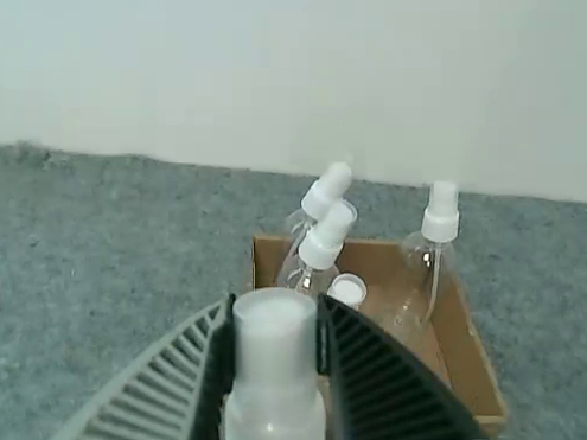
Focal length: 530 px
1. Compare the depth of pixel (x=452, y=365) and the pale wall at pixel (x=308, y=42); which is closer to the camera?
pixel (x=452, y=365)
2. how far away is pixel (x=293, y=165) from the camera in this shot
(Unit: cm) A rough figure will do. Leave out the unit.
58
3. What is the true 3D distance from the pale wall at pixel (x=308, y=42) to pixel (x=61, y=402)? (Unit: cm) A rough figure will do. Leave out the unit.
37
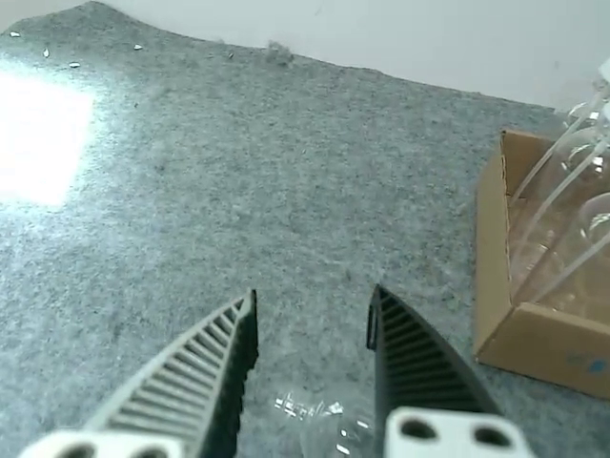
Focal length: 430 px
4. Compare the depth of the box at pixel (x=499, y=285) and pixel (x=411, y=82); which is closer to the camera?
box at pixel (x=499, y=285)
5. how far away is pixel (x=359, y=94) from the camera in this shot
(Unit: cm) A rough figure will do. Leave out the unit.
35
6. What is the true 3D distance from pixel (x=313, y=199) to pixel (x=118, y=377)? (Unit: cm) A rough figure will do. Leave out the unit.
15
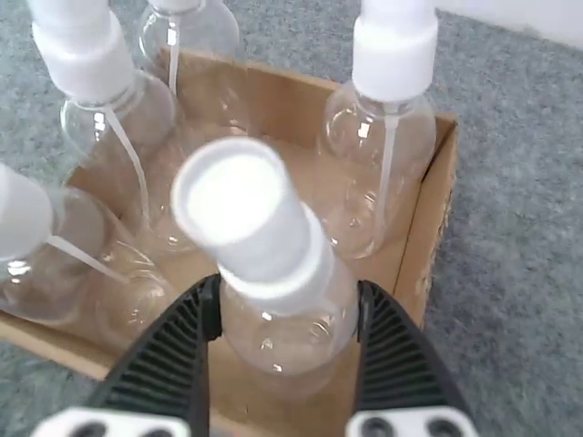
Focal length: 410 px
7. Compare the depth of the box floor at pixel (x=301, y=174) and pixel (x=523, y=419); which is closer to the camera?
pixel (x=523, y=419)
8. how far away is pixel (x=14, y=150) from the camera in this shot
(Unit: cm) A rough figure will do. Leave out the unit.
29
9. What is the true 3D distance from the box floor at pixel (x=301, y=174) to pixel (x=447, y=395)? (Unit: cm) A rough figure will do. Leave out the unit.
21
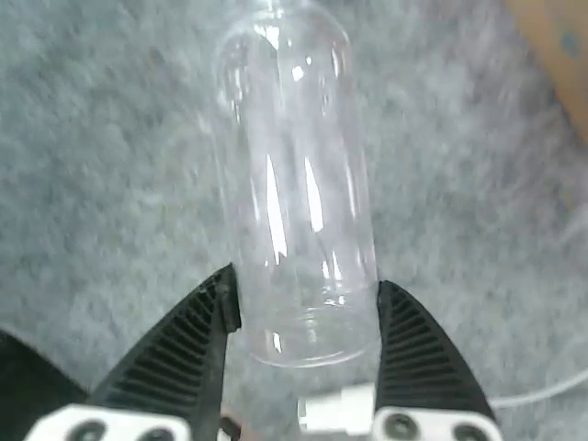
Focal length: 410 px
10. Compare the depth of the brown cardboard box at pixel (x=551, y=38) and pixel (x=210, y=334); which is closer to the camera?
pixel (x=210, y=334)
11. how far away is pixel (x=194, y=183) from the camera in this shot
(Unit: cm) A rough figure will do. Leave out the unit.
17
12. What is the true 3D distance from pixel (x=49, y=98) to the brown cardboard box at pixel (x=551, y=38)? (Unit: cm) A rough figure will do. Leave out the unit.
19
